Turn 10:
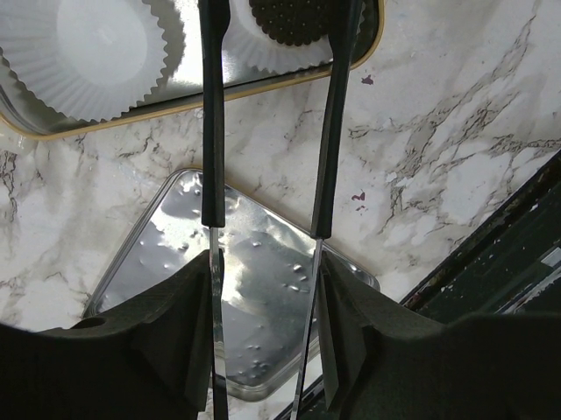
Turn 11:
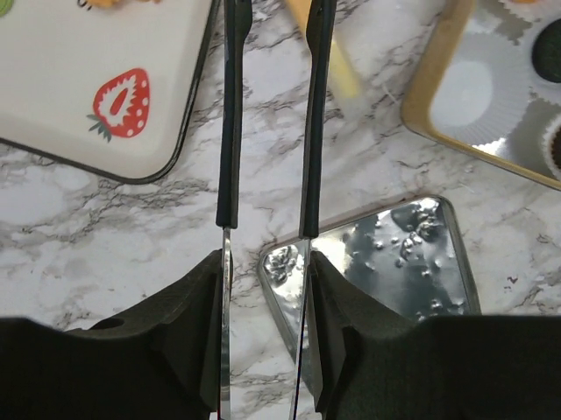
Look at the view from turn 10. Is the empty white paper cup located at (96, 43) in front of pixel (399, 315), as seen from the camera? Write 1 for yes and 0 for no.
0
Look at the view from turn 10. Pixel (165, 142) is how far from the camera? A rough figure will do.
0.22 meters
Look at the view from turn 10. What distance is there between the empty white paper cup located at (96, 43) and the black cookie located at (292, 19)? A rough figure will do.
0.11 meters
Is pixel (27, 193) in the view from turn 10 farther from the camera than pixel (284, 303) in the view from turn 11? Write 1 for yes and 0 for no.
0
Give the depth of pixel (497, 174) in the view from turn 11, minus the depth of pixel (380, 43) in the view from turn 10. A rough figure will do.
0.10 meters
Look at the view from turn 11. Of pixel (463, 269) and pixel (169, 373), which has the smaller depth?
Pixel (169, 373)
